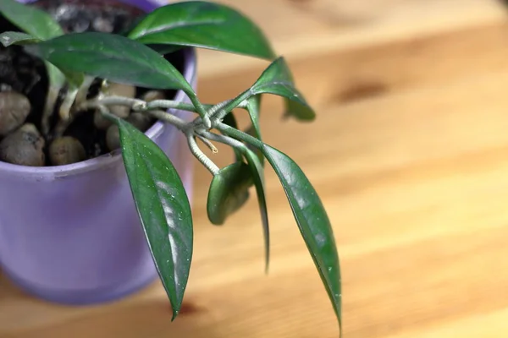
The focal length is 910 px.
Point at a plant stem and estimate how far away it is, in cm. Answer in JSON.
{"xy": [172, 105], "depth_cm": 34.2}
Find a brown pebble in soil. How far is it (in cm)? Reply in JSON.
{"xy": [66, 151], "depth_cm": 35.3}
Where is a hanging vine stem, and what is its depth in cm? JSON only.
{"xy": [201, 154], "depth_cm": 34.1}
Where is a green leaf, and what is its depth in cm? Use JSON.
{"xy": [159, 209], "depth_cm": 31.8}
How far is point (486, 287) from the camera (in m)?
0.42
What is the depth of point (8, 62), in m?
0.38
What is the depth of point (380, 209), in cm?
44.7
